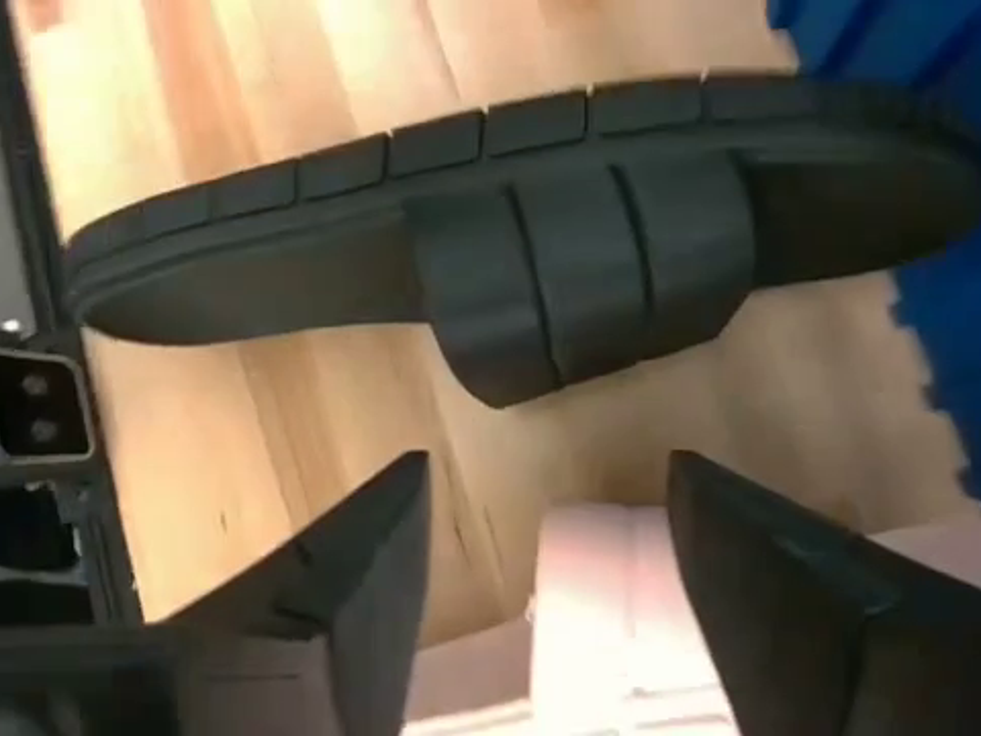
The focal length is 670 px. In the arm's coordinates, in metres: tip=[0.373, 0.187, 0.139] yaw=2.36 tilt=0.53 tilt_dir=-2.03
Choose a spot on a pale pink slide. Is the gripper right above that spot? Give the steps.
Pale pink slide: pixel (618, 583)
Where the gripper would land: (598, 467)
Gap right in the picture ≈ 0.008 m
Gap up in the picture ≈ -0.026 m
Picture right, in the arm's axes = (cos(yaw), sin(yaw)) = (cos(2.36), sin(2.36)) = (-0.710, 0.704)
Picture up, in the arm's axes = (-sin(yaw), cos(yaw)) = (-0.704, -0.710)
Move = gap right × picture right + gap up × picture up = 0.008 × (-0.710, 0.704) + (-0.026) × (-0.704, -0.710) = (0.013, 0.024) m
Target = tip + move = (0.373, 0.187) + (0.013, 0.024) = (0.386, 0.211) m
Distance to move = √(0.013² + 0.024²) = 0.027 m
Lined up (within 0.02 m)? 0.027 ≥ 0.02, so no
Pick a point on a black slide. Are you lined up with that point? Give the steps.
Black slide: pixel (526, 225)
Where the gripper would land: (598, 467)
Gap right in the picture ≈ -0.012 m
Gap up in the picture ≈ 0.057 m
Picture right, in the arm's axes = (cos(yaw), sin(yaw)) = (cos(2.36), sin(2.36)) = (-0.710, 0.704)
Picture up, in the arm's axes = (-sin(yaw), cos(yaw)) = (-0.704, -0.710)
Move = gap right × picture right + gap up × picture up = -0.012 × (-0.710, 0.704) + 0.057 × (-0.704, -0.710) = (-0.032, -0.049) m
Target = tip + move = (0.373, 0.187) + (-0.032, -0.049) = (0.341, 0.138) m
Distance to move = √((-0.032)² + (-0.049)²) = 0.059 m
Lined up (within 0.02 m)? 0.059 ≥ 0.02, so no
